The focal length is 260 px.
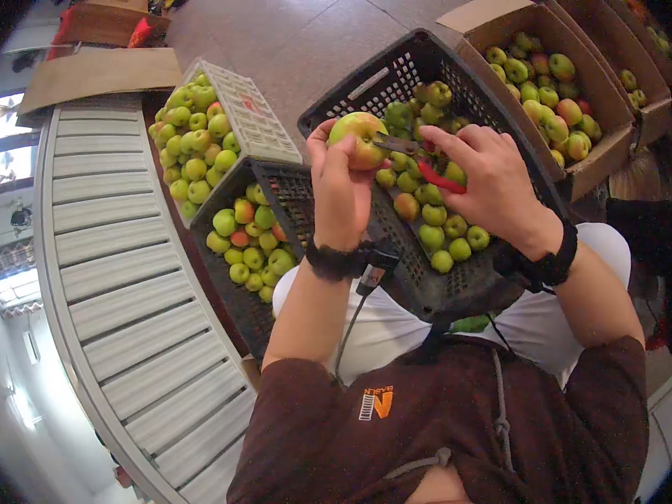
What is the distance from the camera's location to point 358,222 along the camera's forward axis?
0.889 feet

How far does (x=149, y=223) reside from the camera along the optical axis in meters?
0.950

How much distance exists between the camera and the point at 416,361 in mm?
338

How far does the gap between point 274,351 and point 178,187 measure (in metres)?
0.633

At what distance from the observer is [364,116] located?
9.42 inches

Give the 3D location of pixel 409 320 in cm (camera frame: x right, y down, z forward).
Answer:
(12.8, 11.9, 42.9)

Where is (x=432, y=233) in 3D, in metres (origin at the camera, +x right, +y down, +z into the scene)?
(0.253, -0.050, 0.649)

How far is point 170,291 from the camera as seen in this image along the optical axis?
2.634ft

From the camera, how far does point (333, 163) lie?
8.89 inches

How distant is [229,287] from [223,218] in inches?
8.70

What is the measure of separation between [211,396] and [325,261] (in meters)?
0.749

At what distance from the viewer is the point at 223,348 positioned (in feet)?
2.892

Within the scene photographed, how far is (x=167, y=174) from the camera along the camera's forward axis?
2.360 feet

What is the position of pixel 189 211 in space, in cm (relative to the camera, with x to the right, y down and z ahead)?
(-47.6, -13.5, 73.9)

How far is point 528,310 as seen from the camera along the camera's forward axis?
0.339 m
